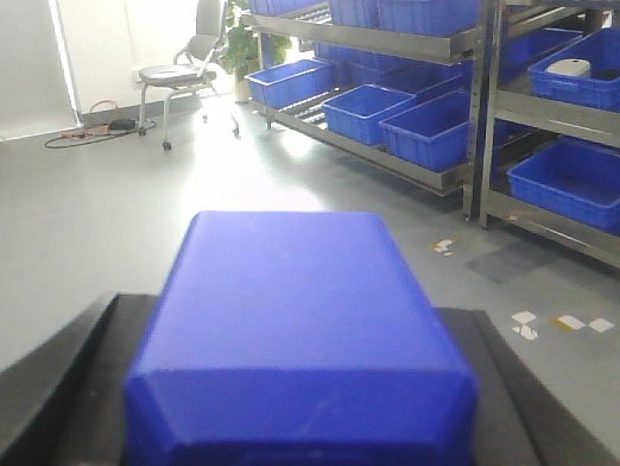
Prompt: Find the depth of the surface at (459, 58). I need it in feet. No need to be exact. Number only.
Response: 7

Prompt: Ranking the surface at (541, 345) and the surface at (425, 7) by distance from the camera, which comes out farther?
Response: surface at (425, 7)

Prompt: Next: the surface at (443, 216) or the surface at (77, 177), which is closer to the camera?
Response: surface at (443, 216)

